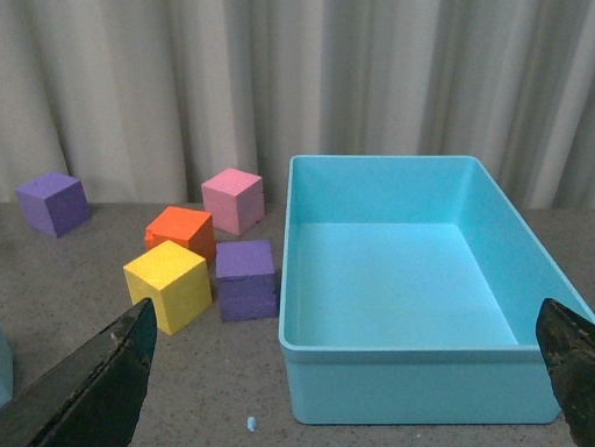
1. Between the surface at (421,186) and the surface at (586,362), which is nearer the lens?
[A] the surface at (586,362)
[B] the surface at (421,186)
A
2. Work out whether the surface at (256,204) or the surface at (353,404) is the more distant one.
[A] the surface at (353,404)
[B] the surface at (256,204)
B
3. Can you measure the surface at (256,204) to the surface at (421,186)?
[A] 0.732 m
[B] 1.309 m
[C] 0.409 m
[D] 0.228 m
D
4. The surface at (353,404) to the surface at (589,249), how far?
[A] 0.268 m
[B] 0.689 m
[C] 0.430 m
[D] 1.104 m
C
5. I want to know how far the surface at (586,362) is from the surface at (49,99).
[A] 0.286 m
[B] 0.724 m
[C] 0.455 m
B
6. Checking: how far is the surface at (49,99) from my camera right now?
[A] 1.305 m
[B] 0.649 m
B
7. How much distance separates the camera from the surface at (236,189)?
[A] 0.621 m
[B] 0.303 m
A
